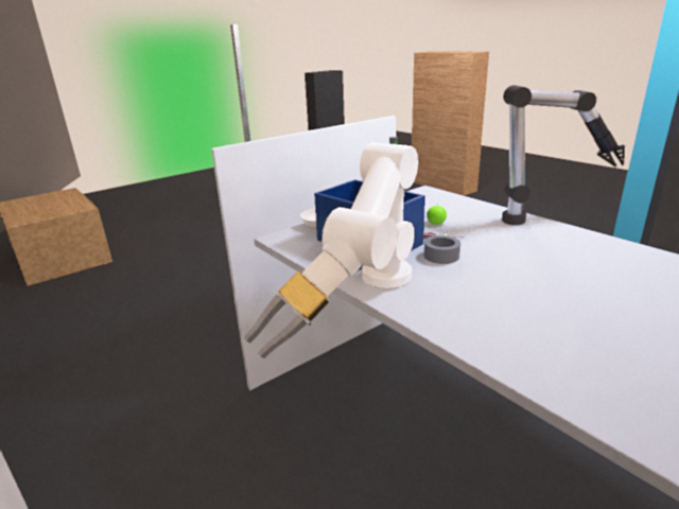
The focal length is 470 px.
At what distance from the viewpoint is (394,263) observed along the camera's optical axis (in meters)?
1.290

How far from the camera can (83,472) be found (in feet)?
5.778

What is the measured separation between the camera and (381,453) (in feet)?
5.867

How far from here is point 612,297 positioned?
3.952ft

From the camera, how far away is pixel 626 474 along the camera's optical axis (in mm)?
1663

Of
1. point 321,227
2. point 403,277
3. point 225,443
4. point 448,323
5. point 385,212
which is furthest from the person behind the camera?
point 225,443

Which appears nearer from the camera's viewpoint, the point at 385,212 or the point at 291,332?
the point at 291,332

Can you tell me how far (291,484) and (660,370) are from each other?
124.8cm

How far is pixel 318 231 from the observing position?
159.1 cm

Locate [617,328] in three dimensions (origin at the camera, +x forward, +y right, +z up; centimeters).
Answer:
(108.2, 64.2, -17.0)

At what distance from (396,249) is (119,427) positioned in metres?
1.488

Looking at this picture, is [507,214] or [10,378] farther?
[10,378]

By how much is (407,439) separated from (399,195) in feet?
3.559

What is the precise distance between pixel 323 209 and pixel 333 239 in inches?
24.32

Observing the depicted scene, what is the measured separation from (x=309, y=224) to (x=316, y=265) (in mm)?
782

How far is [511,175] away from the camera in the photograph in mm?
1616

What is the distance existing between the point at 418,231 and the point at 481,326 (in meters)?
0.470

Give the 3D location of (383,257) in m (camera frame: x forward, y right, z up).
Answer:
(0.937, 0.088, -0.005)

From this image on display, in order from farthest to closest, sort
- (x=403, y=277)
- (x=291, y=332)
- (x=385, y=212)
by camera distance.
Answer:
(x=403, y=277) → (x=385, y=212) → (x=291, y=332)

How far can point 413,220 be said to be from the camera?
4.806ft

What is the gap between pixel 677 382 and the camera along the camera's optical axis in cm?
91.3

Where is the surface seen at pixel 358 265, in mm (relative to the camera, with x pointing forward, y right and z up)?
(932, 37, -22)
